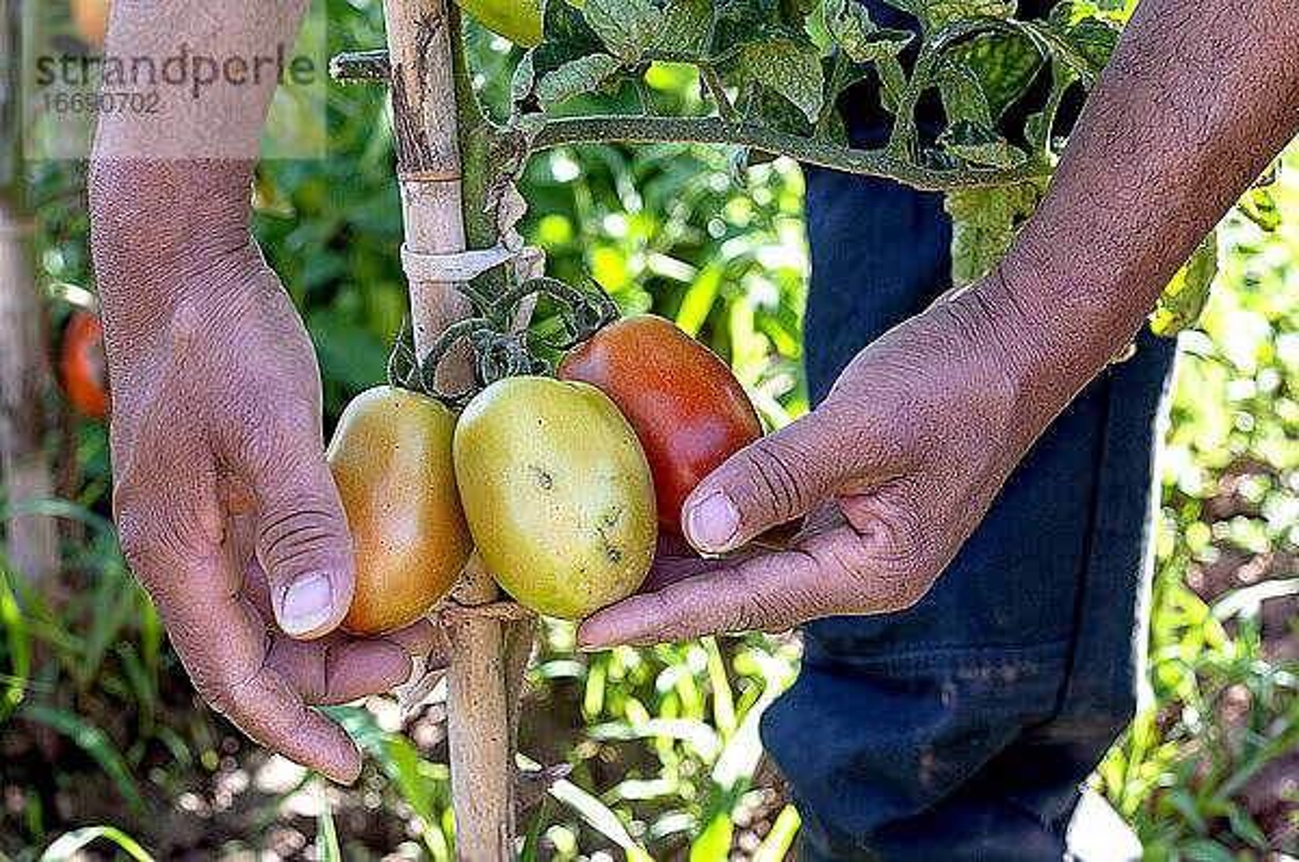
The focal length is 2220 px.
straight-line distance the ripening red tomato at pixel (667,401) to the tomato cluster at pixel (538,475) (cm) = 6
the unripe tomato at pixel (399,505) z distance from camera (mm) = 606
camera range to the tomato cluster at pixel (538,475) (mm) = 595
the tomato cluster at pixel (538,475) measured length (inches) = 4
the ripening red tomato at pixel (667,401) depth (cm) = 64
